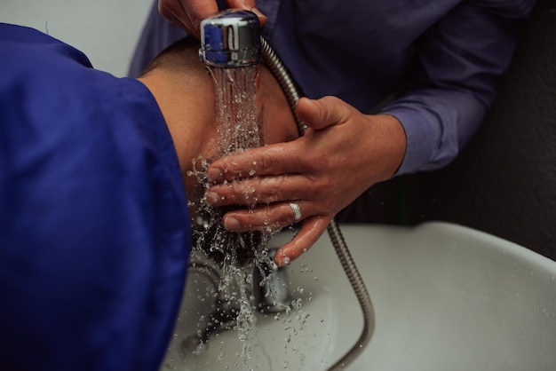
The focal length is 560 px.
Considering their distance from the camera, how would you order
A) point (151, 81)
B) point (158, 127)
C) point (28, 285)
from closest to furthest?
point (28, 285), point (158, 127), point (151, 81)

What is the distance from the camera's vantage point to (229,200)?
617 mm

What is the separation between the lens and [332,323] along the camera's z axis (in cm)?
95

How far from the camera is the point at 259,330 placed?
0.90m

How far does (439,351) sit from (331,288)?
8.0 inches

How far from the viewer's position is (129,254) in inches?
16.4

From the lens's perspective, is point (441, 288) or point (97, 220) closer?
point (97, 220)

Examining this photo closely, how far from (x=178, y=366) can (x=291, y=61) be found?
48 centimetres

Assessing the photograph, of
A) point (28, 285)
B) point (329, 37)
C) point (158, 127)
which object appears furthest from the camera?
point (329, 37)

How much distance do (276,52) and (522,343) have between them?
1.71ft

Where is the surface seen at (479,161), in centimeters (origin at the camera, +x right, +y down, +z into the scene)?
(34, -4, 96)

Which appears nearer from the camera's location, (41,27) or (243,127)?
(243,127)

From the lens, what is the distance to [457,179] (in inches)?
38.9

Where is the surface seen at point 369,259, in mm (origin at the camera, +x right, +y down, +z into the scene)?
(160, 130, 990)

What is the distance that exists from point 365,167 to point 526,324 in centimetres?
32

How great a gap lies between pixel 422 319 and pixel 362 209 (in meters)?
0.23

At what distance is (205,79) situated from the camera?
664 mm

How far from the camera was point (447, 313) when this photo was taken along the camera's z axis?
0.89m

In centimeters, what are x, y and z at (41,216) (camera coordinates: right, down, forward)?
(-16, 2, 38)

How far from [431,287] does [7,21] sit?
81 centimetres

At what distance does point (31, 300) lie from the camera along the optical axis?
0.38 meters

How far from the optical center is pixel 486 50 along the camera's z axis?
2.82ft

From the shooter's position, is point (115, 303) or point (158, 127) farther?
point (158, 127)
